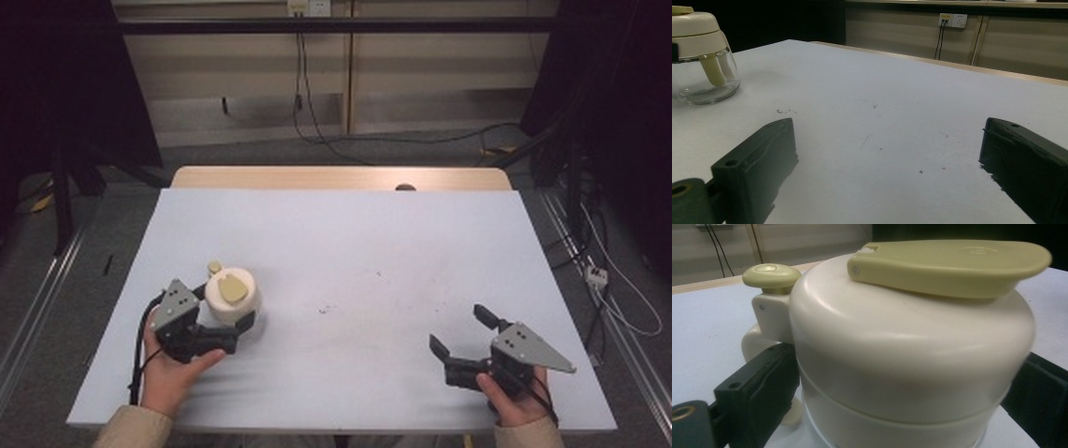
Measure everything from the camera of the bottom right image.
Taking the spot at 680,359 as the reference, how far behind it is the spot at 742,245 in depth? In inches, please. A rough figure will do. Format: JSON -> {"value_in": 40}
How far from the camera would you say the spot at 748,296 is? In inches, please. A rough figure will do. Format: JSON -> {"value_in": 12}
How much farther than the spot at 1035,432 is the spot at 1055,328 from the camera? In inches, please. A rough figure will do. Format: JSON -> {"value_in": 8}
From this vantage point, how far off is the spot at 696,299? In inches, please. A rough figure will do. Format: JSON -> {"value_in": 11}
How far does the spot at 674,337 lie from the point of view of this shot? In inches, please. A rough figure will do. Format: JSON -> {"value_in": 9}
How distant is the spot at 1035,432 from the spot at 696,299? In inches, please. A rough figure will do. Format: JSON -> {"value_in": 15}
